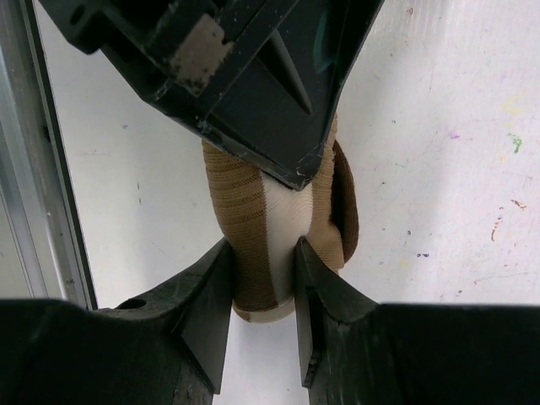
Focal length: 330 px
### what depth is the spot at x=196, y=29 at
2.0 inches

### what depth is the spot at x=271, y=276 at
4.9 inches

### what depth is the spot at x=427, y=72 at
5.6 inches

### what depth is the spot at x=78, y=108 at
5.9 inches

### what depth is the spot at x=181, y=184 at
6.4 inches

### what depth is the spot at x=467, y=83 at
5.7 inches

